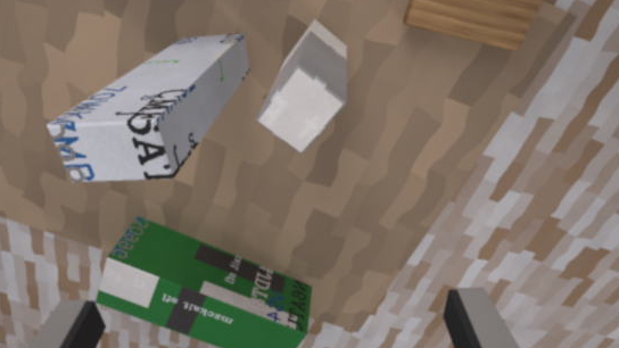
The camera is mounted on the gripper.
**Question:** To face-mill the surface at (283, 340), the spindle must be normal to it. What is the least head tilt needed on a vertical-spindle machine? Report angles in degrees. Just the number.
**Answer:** 0

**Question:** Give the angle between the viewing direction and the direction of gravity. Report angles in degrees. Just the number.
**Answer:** 29

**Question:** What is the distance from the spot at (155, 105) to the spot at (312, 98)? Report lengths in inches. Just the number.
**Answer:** 2.0

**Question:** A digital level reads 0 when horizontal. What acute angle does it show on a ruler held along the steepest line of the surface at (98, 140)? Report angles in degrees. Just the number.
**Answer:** 0

